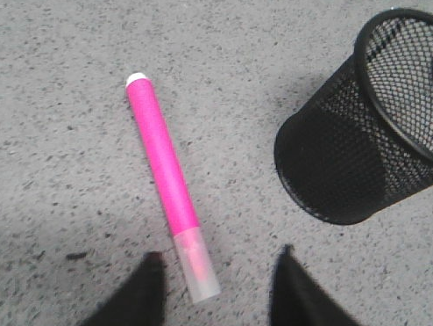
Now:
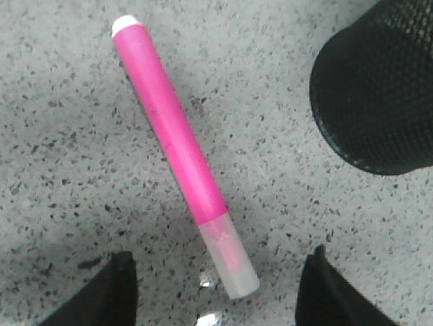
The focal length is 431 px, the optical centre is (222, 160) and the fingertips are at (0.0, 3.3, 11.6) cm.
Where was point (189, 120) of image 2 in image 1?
[176, 154]
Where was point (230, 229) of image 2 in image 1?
[201, 241]
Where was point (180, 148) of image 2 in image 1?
[167, 170]
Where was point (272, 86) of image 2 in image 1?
[244, 142]
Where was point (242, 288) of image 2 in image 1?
[205, 292]
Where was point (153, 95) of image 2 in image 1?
[151, 129]
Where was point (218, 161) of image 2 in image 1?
[196, 191]
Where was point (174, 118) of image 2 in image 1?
[166, 148]
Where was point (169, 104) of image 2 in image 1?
[163, 137]
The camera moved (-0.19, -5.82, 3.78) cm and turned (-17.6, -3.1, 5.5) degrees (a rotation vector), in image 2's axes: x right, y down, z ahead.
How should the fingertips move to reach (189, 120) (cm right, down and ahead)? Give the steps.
Same point in image 1: (176, 154)
Lens distortion: small
Without the rotation = (176, 154) rotated by (17.6, 3.1, -5.5) degrees = (191, 21)
Disparity in y = 21 - 120 = -99 px
Pixels from centre = 21 - 160 = -139 px
Depth = (focal length * move down - pixels from centre * move ahead) / disparity = (431 * (-5.82) - (-139) * 3.78) / (-99) = (-2508.42 - (-525.42)) / (-99) = -1983 / (-99) = 20.0 cm
Right of the camera = (x - centre x) * depth / focal length = (189 - 222) * 20.0 / 431 = -1.5 cm
Down from the camera = (y - centre y) * depth / focal length = (120 - 160) * 20.0 / 431 = -1.9 cm
From the fingertips = (right, down, depth) - fingertips = (-1.5, -1.9, 20.0) - (0.0, 3.3, 11.6) = (-1.5, -5.2, 8.4) cm
Would closing now pinch that exact spot? no
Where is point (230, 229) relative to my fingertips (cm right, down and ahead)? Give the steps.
Same point in image 1: (201, 241)
Lens distortion: small
Without the rotation = (201, 241) rotated by (17.6, 3.1, -5.5) degrees = (226, 108)
Disparity in y = 108 - 229 = -121 px
Pixels from centre = 108 - 160 = -52 px
Depth = (focal length * move down - pixels from centre * move ahead) / disparity = (431 * (-5.82) - (-52) * 3.78) / (-121) = (-2508.42 - (-196.56)) / (-121) = -2311.86 / (-121) = 19.1 cm
Right of the camera = (x - centre x) * depth / focal length = (230 - 222) * 19.1 / 431 = 0.4 cm
Down from the camera = (y - centre y) * depth / focal length = (229 - 160) * 19.1 / 431 = 3.1 cm
From the fingertips = (right, down, depth) - fingertips = (0.4, 3.1, 19.1) - (0.0, 3.3, 11.6) = (0.4, -0.2, 7.5) cm
Would closing now pinch that exact spot? no
